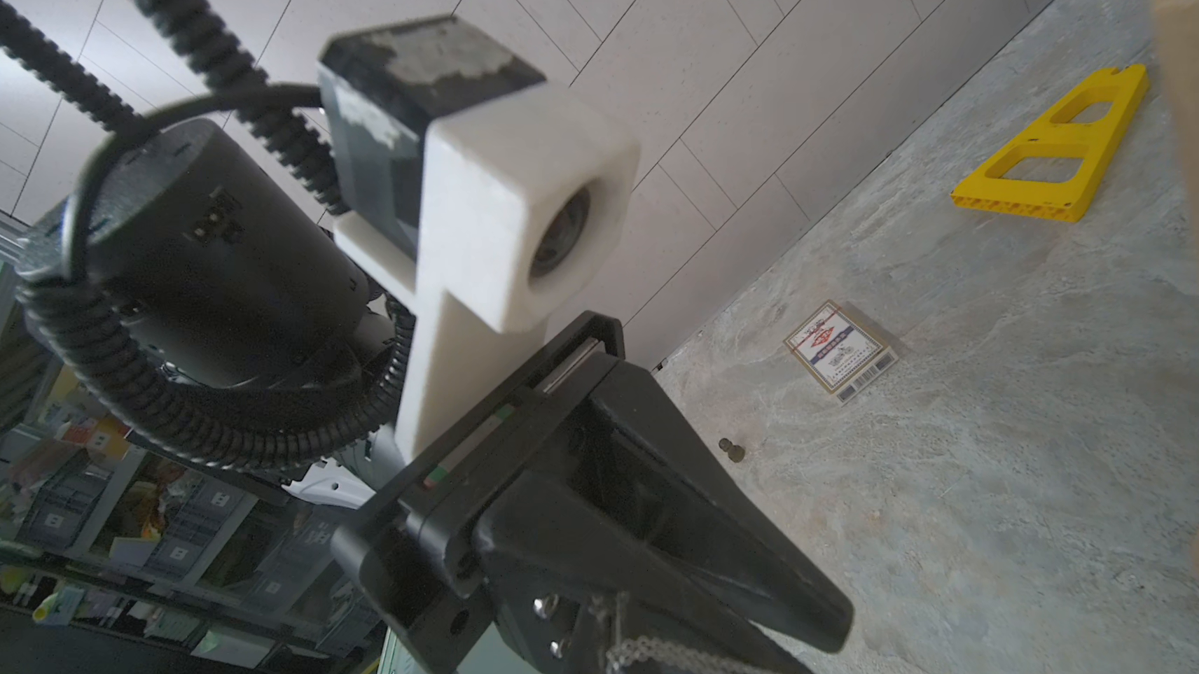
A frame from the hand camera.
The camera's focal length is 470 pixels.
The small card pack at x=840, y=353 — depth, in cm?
42.9
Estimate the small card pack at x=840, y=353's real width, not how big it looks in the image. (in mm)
86
